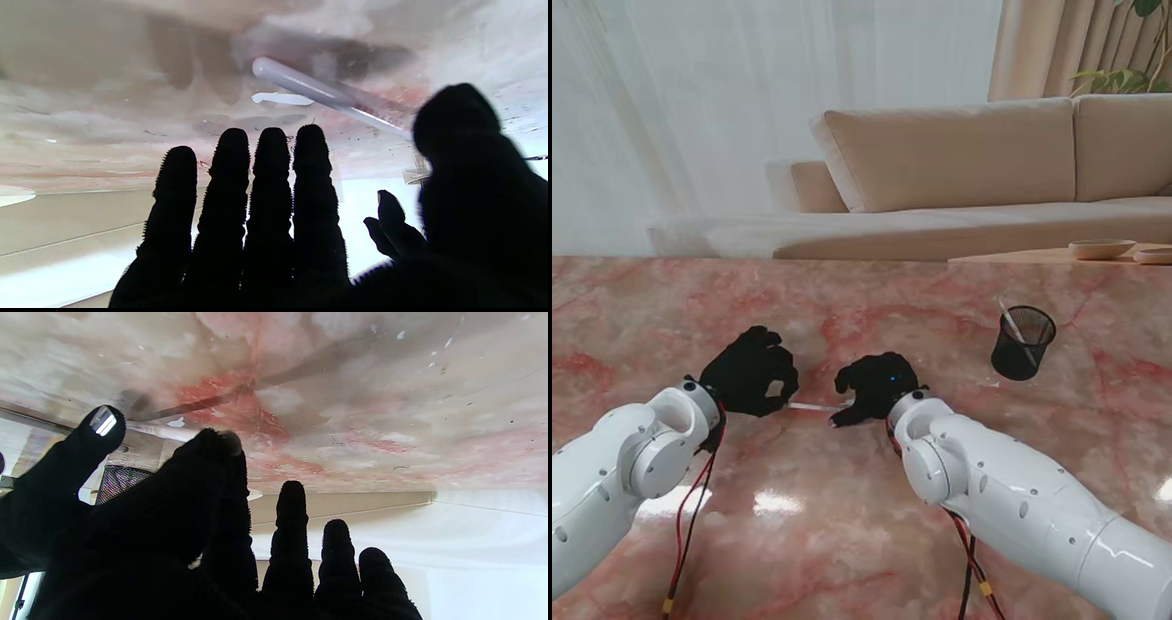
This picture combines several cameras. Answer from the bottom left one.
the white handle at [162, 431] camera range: 0.235 m
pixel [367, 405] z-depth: 0.162 m
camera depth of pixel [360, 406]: 0.163 m
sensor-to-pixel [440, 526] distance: 0.386 m
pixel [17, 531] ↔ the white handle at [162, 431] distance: 0.128 m
